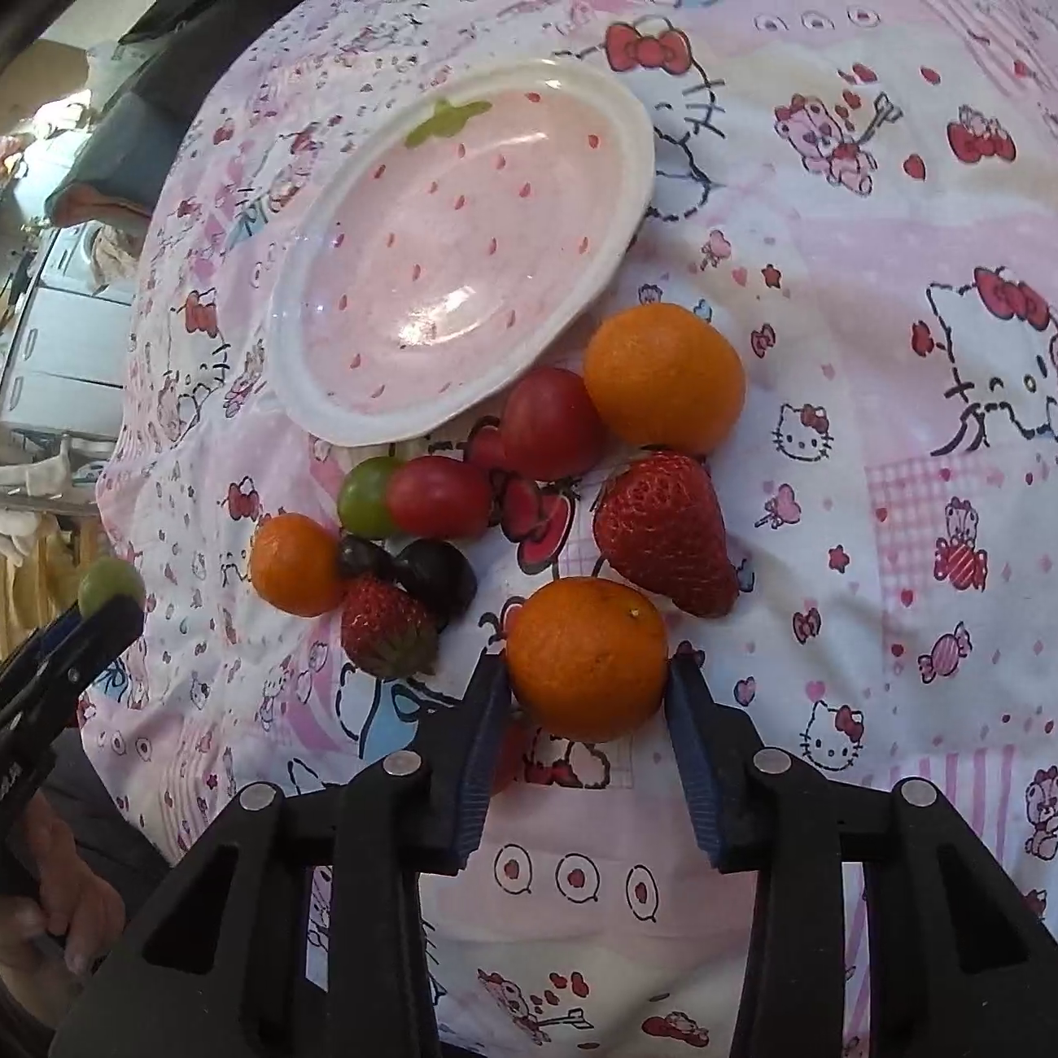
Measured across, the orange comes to 1.5in.
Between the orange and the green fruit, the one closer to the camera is the orange.
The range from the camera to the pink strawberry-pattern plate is 7.4in.
